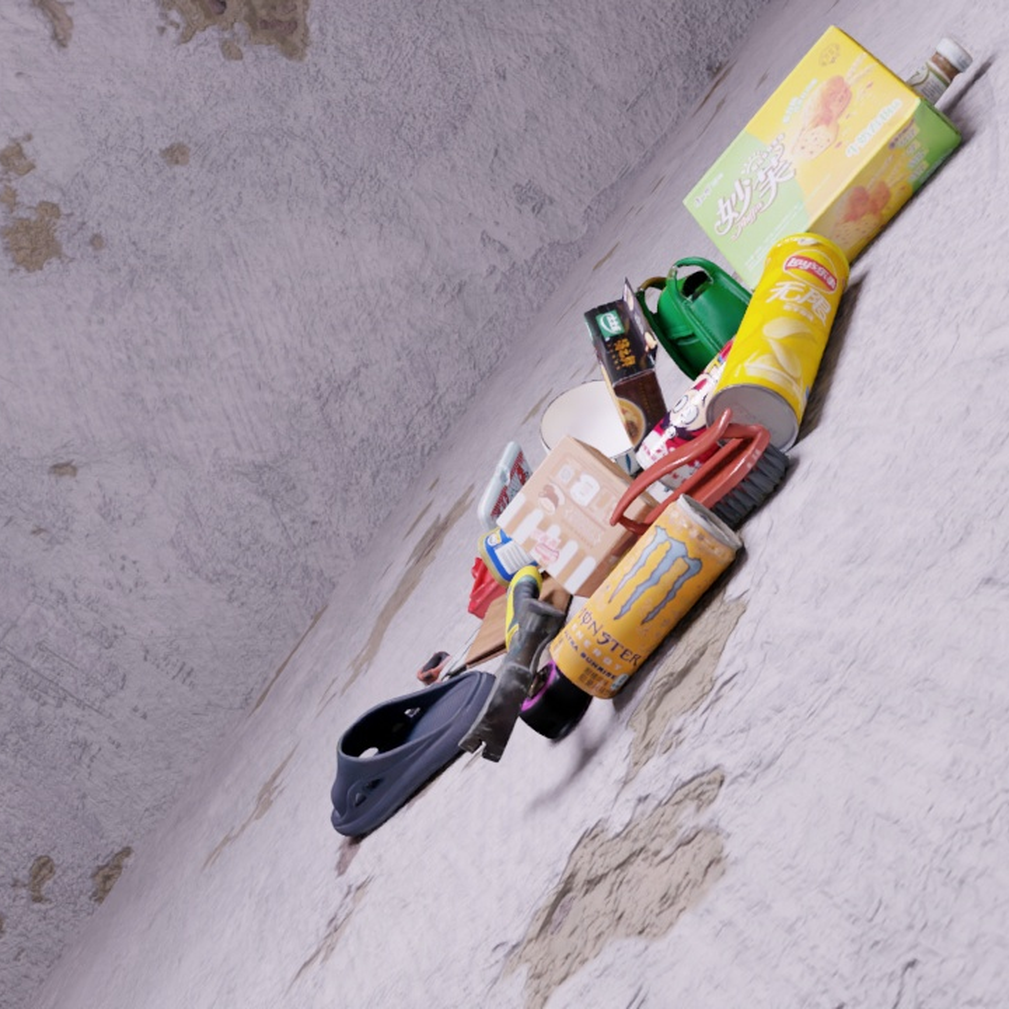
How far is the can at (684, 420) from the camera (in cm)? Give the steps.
Edges: (732, 342), (635, 454)
Actual size across the view ~ 12.4 cm
Size in pixels = sqrt((732 - 635)**2 + (454 - 342)**2) = 148 px
Focal length ~ 1290 px
Distance = focal length * actual size / size in pixels = 1290 * 12.4 / 148 = 108.1 cm
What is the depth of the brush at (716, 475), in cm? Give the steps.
Edges: (631, 532), (768, 431)
Actual size across the view ~ 12.3 cm
Size in pixels = sqrt((768 - 631)**2 + (532 - 431)**2) = 170 px
Distance = focal length * actual size / size in pixels = 1290 * 12.3 / 170 = 93.3 cm
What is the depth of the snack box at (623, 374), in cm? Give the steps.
Edges: (601, 304), (650, 431)
Actual size across the view ~ 12.7 cm
Size in pixels = sqrt((650 - 601)**2 + (431 - 304)**2) = 136 px
Distance = focal length * actual size / size in pixels = 1290 * 12.7 / 136 = 120.5 cm
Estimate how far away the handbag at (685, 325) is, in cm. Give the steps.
Edges: (643, 282), (718, 352)
Actual size across the view ~ 9.4 cm
Size in pixels = sqrt((718 - 643)**2 + (352 - 282)**2) = 103 px
Distance = focal length * actual size / size in pixels = 1290 * 9.4 / 103 = 117.7 cm
